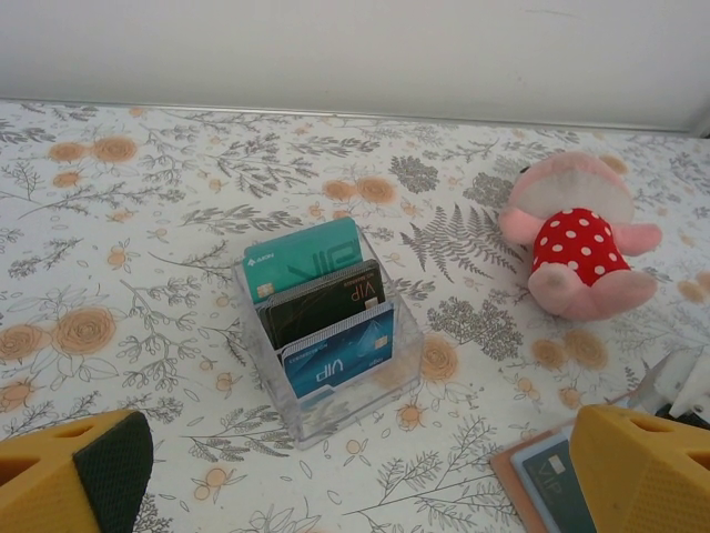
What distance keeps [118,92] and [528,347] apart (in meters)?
0.535

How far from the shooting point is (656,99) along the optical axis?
0.698m

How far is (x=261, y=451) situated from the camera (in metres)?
0.285

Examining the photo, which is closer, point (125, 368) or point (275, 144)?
point (125, 368)

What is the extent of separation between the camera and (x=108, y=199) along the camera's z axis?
389 mm

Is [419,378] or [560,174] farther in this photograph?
[560,174]

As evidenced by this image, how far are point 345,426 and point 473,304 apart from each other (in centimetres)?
16.4

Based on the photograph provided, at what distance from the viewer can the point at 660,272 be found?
1.547 feet

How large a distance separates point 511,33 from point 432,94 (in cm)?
12.3

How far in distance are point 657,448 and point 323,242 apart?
0.261m

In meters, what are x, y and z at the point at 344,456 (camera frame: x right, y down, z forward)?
(-0.004, 0.128, 0.293)

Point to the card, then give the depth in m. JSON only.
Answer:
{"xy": [555, 483], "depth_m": 0.297}

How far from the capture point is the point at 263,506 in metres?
0.266

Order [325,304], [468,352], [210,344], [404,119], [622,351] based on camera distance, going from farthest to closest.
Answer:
[404,119]
[622,351]
[468,352]
[210,344]
[325,304]

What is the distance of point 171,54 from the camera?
49.9cm

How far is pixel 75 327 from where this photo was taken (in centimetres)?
31.2

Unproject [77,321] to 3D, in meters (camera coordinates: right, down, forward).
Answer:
(-0.199, 0.040, 0.315)

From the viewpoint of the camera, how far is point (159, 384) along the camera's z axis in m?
0.299
